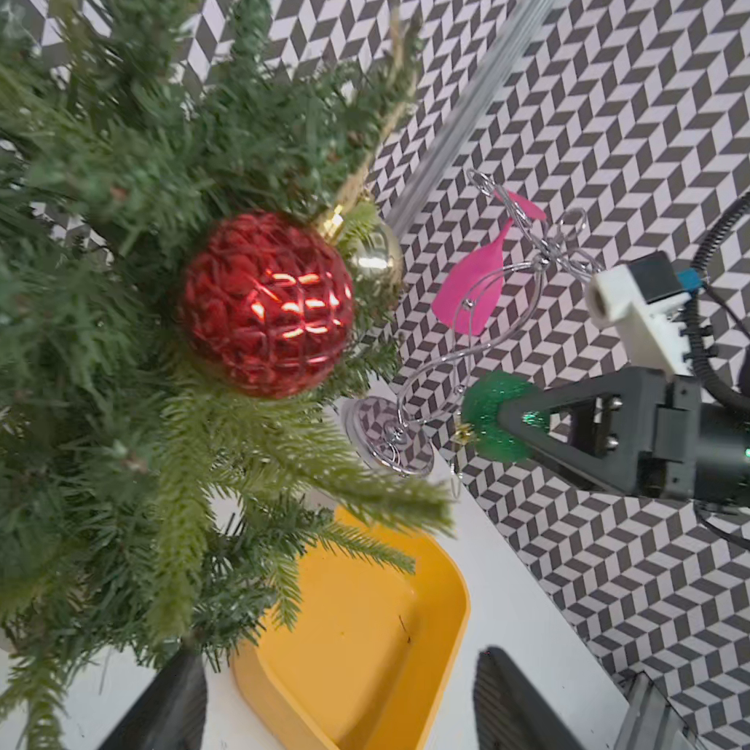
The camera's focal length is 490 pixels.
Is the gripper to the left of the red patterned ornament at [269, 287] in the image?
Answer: no
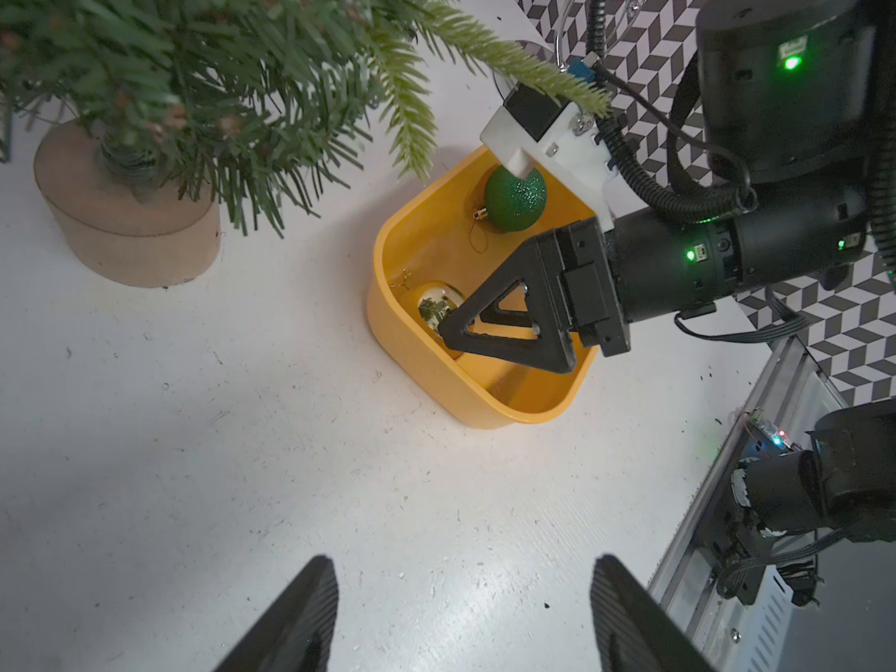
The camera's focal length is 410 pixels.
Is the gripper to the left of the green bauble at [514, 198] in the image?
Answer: yes
